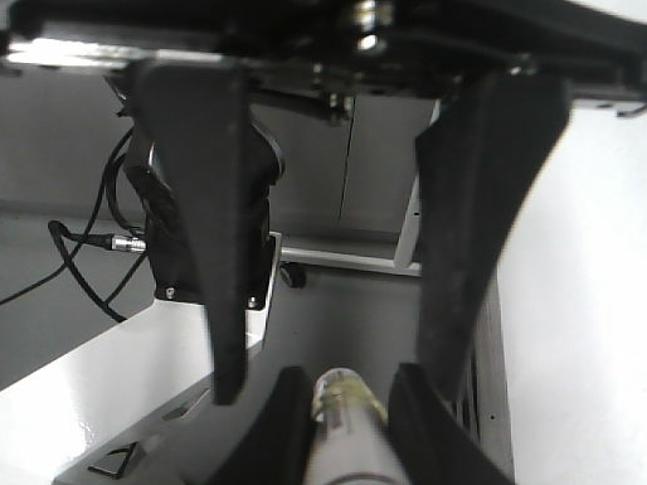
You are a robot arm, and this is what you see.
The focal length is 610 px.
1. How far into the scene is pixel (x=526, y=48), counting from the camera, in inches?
I'd say 4.8 inches.
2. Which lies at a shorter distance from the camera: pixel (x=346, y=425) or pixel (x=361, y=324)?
The nearer one is pixel (x=346, y=425).
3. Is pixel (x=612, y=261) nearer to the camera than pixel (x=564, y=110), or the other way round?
It's pixel (x=564, y=110).
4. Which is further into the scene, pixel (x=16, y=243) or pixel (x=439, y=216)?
The farther one is pixel (x=16, y=243).
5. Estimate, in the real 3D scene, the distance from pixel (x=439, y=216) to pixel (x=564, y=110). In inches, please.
About 1.6 inches.
